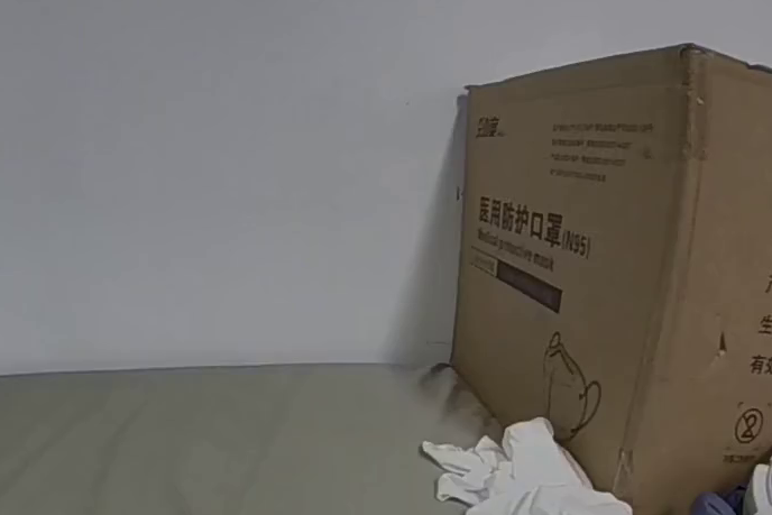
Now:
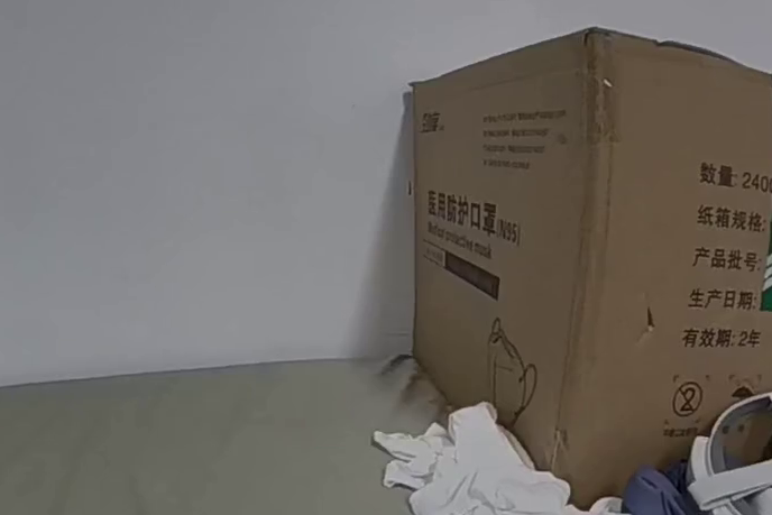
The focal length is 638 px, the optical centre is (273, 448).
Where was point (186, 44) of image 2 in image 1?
[239, 30]
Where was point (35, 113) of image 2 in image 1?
[77, 92]
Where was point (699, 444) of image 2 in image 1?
[760, 472]
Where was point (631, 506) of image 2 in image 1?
out of view
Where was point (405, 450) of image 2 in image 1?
[458, 463]
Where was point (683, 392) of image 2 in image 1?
[746, 418]
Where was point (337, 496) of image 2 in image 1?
[390, 508]
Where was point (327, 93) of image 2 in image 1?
[380, 91]
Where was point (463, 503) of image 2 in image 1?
out of view
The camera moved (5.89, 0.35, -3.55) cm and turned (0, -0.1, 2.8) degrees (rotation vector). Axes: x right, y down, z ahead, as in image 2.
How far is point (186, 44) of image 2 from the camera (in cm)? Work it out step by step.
In image 1: (239, 30)
Lens distortion: too large to triangulate
Depth ≈ 93.1 cm
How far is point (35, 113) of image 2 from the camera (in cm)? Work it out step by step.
In image 1: (77, 92)
Lens distortion: too large to triangulate
Depth ≈ 96.0 cm
